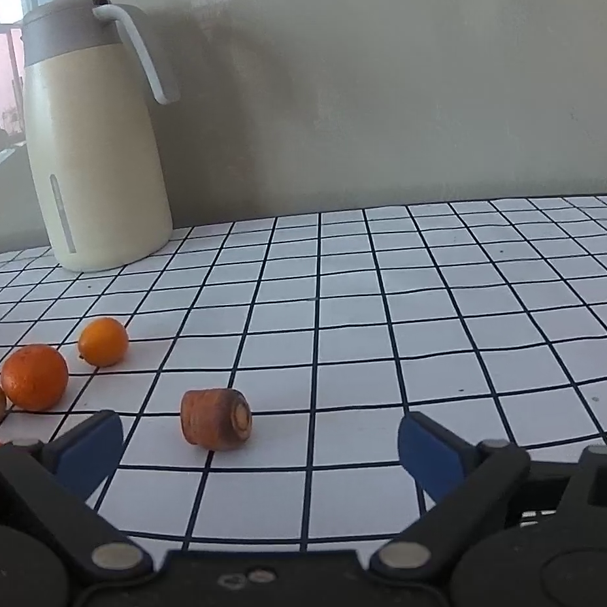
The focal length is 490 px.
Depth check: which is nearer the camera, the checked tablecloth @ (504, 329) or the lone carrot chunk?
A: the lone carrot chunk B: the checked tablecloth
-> A
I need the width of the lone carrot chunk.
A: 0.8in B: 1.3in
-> B
